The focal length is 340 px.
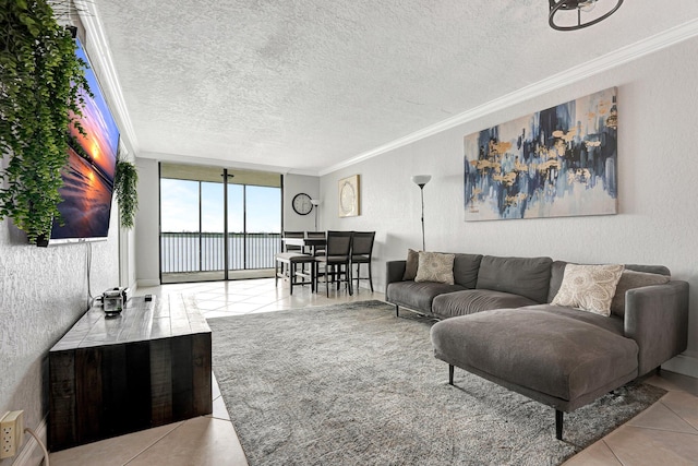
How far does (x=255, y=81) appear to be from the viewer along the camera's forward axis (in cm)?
324

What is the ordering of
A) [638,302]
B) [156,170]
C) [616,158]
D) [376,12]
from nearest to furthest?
[638,302], [376,12], [616,158], [156,170]

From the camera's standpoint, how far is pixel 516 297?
9.68 feet

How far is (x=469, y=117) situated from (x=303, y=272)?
352 cm

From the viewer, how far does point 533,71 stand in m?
3.08

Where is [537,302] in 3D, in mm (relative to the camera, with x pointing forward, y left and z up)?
(2953, -1633, -606)

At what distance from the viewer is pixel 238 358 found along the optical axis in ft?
8.58

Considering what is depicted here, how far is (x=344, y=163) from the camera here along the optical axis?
22.5ft

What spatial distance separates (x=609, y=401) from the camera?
1.96 meters

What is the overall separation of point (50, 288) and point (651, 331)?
3223 millimetres

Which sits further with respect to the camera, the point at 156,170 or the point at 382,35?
the point at 156,170

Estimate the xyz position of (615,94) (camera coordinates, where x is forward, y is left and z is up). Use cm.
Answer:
(277, -217, 113)

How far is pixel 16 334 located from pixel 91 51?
2.21 meters

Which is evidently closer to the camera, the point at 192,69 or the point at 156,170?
the point at 192,69

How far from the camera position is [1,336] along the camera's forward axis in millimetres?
1162

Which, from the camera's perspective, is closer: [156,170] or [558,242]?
[558,242]

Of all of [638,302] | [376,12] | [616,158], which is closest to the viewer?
[638,302]

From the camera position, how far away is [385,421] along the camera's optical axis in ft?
5.71

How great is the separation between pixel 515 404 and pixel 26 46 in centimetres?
252

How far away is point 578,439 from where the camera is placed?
159 centimetres

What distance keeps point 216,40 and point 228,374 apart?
243cm

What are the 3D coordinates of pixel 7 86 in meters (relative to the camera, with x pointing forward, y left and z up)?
(0.89, 0.89, 0.38)

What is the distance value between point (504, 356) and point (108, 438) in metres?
1.98
